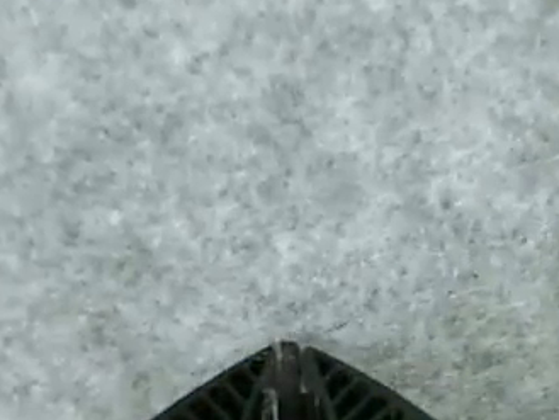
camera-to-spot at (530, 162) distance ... 0.15m
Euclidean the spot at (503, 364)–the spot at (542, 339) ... 0.01m
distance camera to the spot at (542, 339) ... 0.15m
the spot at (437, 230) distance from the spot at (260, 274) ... 0.04m
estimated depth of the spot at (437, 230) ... 0.15m
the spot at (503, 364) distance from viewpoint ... 0.15m
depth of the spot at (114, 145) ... 0.15m
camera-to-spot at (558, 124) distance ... 0.15m
